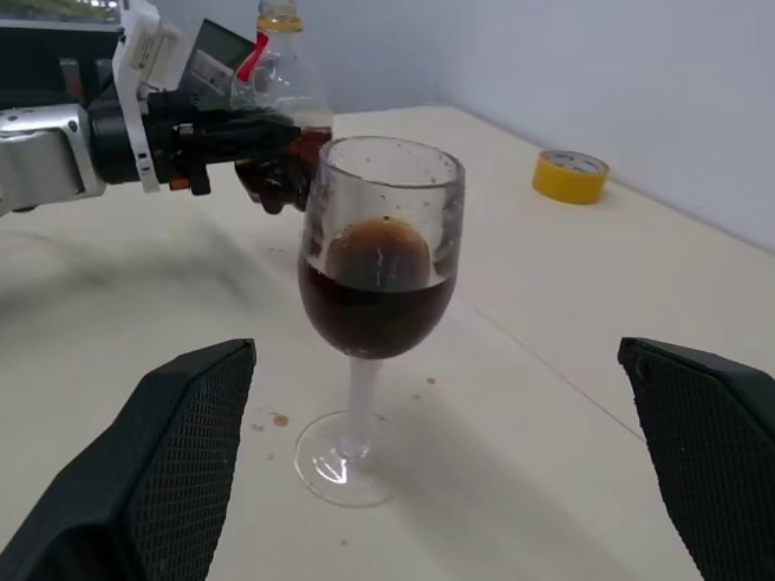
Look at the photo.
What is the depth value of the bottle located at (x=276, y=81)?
About 37.4 centimeters.

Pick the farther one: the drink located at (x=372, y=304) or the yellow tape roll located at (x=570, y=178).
The yellow tape roll.

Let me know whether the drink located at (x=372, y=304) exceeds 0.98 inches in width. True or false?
True.

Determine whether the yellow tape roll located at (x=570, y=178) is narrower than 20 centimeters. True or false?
True.

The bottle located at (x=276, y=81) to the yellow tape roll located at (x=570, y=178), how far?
About 40.2 centimeters.

